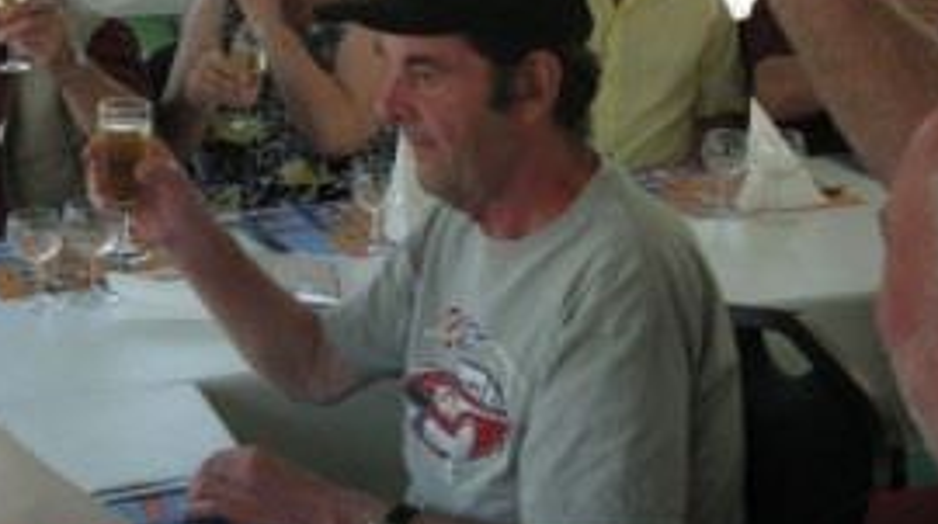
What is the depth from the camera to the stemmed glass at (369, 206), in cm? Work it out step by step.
Opposite edges: (371, 161), (368, 255)
Actual size across the view ≈ 17.4 cm
Size in the image = √((371 − 368)² + (255 − 161)²) = 94 px
Focal length ≈ 1670 px
Distance = focal length × actual size / size in the image = 1670 × 17.4 / 94 = 309.1 cm
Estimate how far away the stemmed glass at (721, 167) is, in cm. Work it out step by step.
Opposite edges: (723, 126), (723, 209)
Actual size across the view ≈ 16.3 cm
Size in the image = 209 − 126 = 83 px
Distance = focal length × actual size / size in the image = 1670 × 16.3 / 83 = 328.0 cm
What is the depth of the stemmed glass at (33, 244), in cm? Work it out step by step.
Opposite edges: (39, 207), (39, 291)
Actual size across the view ≈ 13.3 cm
Size in the image = 291 − 207 = 84 px
Distance = focal length × actual size / size in the image = 1670 × 13.3 / 84 = 264.4 cm
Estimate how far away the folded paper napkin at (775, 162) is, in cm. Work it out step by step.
Opposite edges: (752, 98), (752, 212)
Actual size across the view ≈ 22.0 cm
Size in the image = 212 − 98 = 114 px
Distance = focal length × actual size / size in the image = 1670 × 22.0 / 114 = 322.3 cm
